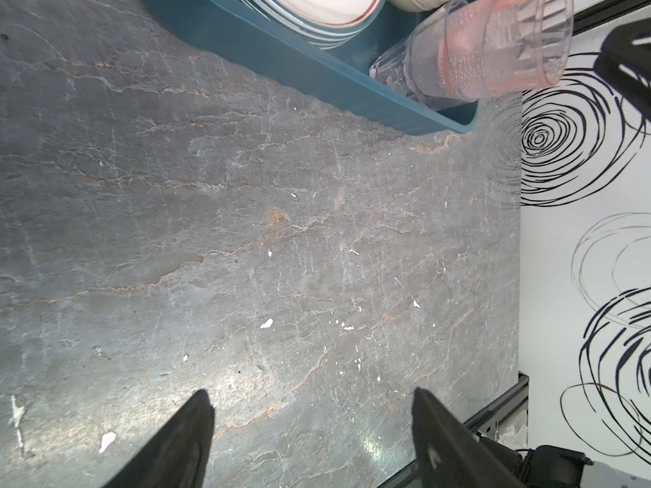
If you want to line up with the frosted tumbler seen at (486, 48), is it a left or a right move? Relative to my fingers, the frosted tumbler seen at (486, 48) is on my right.
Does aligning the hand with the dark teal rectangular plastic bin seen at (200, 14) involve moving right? No
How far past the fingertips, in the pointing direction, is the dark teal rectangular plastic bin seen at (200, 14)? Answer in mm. Along where the gripper points, the separation between its tips and the dark teal rectangular plastic bin seen at (200, 14) is 121 mm.
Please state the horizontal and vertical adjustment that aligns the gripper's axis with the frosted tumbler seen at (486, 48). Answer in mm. Aligning the claw with the frosted tumbler seen at (486, 48) in the tool frame takes 139 mm to the right and 111 mm up.
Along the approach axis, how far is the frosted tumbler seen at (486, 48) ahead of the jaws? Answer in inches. Moving straight along its axis, the tool tip reaches the level of the frosted tumbler seen at (486, 48) after 7.9 in.
